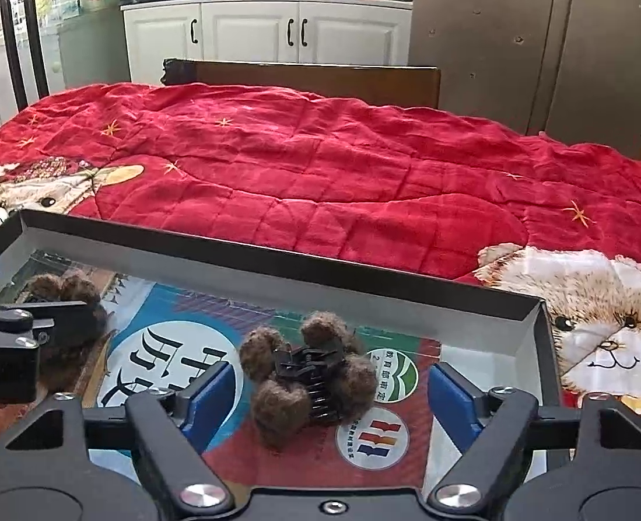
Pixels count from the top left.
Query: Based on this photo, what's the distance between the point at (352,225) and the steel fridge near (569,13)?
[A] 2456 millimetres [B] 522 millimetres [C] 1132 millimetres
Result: [C]
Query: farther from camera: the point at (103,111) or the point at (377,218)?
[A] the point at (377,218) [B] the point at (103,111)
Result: [B]
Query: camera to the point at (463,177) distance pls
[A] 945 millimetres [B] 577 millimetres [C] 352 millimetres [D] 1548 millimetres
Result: [C]
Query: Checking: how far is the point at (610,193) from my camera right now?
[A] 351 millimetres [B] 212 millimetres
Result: [A]
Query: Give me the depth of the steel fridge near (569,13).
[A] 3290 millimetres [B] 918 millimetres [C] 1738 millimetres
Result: [B]
